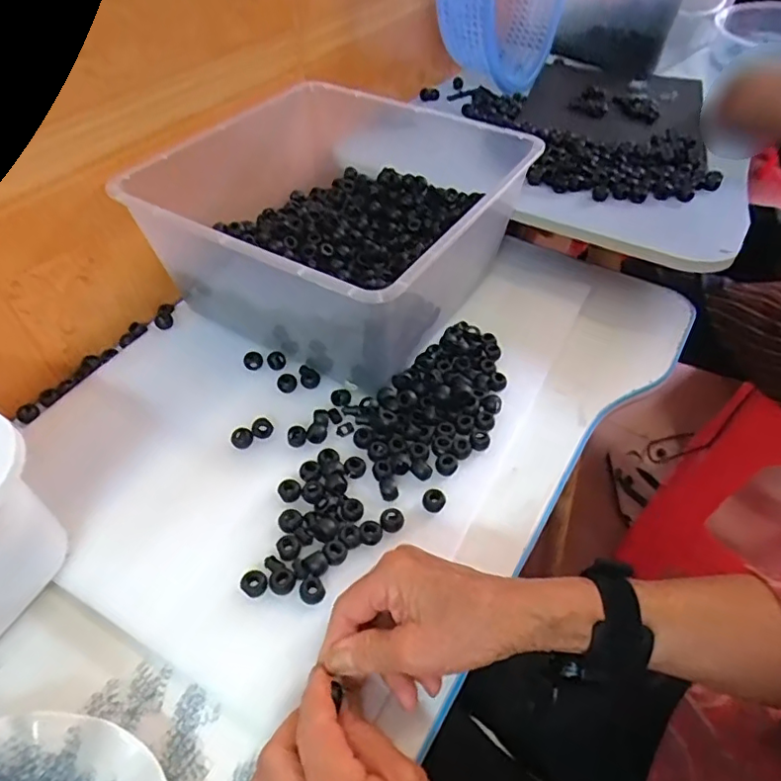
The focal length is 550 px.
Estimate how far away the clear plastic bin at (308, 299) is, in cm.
56.1
